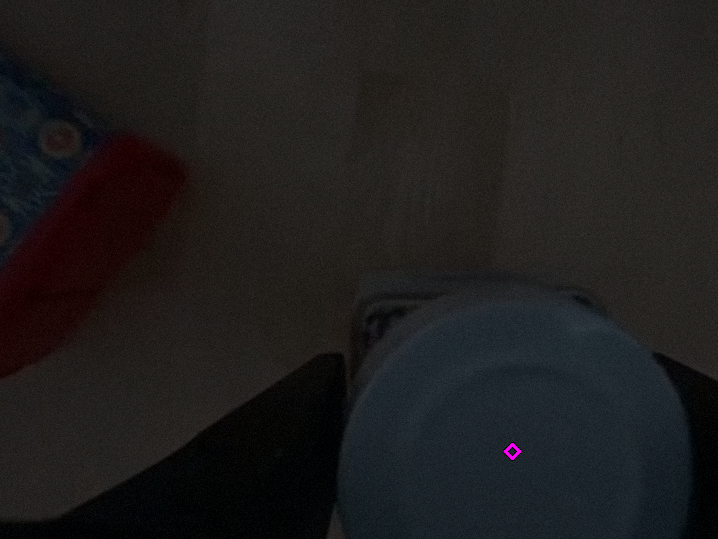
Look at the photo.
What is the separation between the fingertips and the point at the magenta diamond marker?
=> Right now, the point at the magenta diamond marker is 3.1 cm from the gripper tips.
